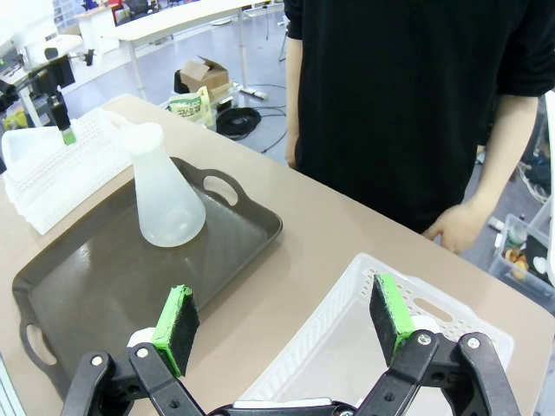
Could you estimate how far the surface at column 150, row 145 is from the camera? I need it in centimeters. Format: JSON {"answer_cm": 35.0}
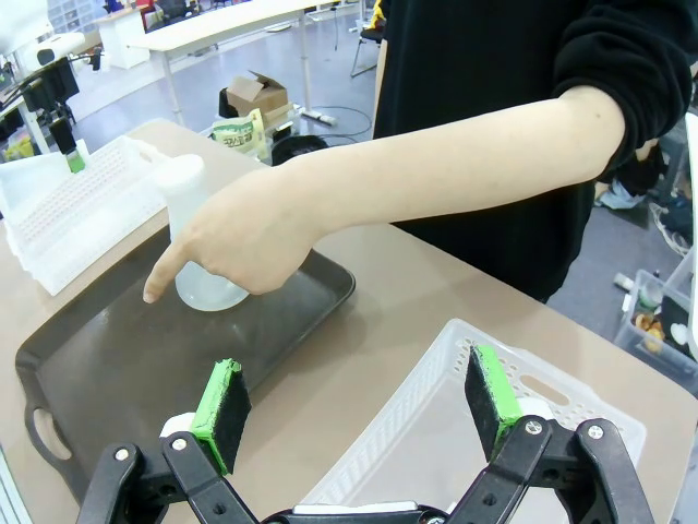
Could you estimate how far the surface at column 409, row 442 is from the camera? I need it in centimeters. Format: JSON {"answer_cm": 34.4}
